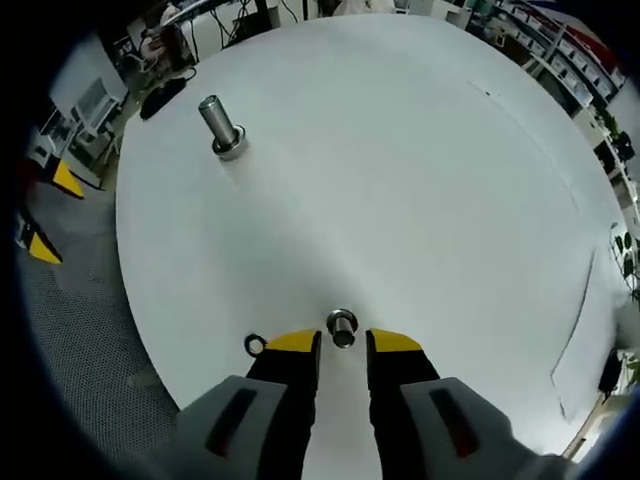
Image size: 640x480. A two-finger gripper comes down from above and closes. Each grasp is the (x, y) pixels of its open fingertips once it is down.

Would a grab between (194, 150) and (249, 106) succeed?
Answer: Yes

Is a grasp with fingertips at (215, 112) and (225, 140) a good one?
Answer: Yes

